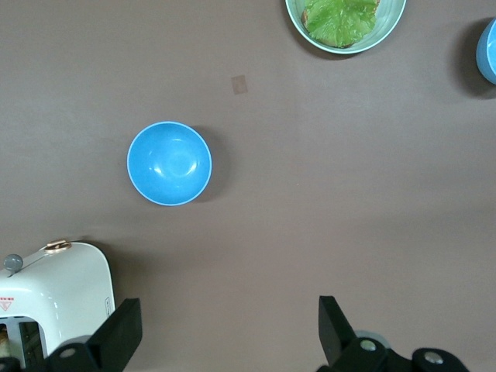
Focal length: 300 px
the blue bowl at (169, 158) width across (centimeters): 13.3
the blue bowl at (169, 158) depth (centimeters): 52.3
